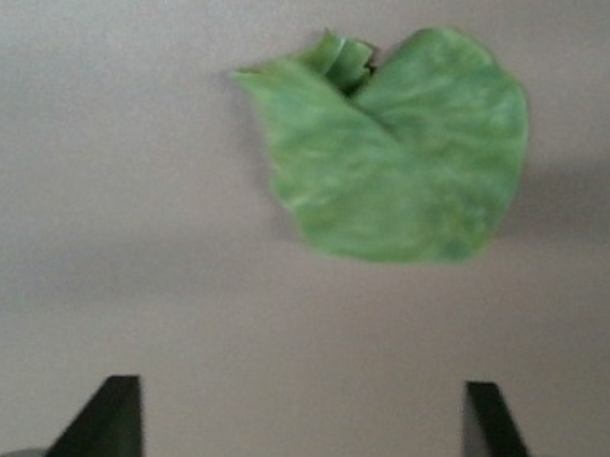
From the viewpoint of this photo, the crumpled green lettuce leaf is 0.292 meters away.
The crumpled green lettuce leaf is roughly 0.115 meters across.
